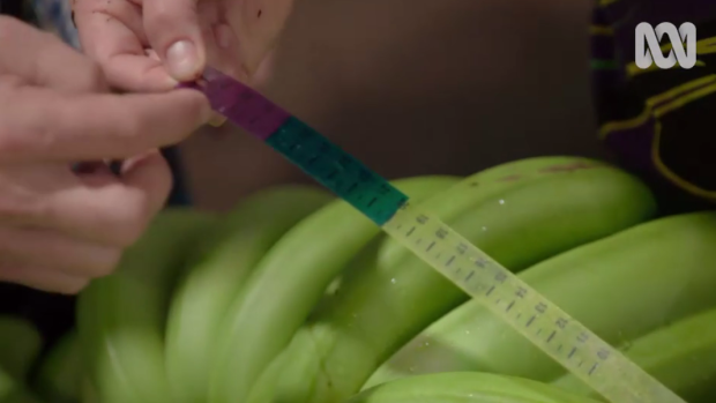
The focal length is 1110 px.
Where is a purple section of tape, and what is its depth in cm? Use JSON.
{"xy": [241, 104], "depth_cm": 43.9}
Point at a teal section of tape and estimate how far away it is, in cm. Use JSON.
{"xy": [337, 171], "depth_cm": 43.4}
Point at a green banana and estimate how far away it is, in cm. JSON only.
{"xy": [489, 191], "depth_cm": 45.9}
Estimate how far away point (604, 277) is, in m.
0.432
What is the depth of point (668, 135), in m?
0.454
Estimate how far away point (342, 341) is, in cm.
43.3
